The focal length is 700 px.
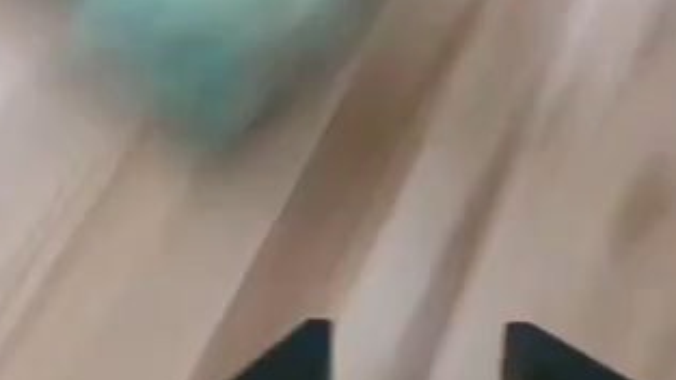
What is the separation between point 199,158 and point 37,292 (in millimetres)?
88

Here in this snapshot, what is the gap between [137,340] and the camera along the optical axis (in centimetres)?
27.9

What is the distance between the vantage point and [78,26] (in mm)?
346

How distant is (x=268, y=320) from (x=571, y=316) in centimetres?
13.3

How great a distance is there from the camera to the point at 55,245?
293mm

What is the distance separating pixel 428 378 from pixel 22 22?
0.826 ft

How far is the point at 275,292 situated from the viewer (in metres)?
0.29

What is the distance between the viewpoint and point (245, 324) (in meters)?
0.29

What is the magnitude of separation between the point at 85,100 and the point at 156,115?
0.03 meters

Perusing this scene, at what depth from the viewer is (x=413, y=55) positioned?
36.3 cm

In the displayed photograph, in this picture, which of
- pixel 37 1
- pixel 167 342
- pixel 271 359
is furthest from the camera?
pixel 37 1

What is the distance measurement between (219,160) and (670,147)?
22.8cm

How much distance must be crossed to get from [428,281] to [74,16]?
0.697 feet

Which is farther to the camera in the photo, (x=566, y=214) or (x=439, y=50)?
(x=439, y=50)

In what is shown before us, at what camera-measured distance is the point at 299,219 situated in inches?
12.29

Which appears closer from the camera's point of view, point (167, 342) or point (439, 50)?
point (167, 342)

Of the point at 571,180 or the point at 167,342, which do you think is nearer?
the point at 167,342

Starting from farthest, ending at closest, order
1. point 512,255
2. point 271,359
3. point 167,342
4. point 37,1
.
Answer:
point 37,1
point 512,255
point 167,342
point 271,359

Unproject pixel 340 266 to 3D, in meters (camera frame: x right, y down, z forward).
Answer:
(0.001, 0.034, 0.304)

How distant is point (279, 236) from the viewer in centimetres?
30.7

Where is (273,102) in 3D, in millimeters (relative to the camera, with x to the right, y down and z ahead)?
(-31, -41, 339)

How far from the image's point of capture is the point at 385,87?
35.1 centimetres

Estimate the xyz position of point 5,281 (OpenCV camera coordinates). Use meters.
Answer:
(-0.133, 0.037, 0.283)
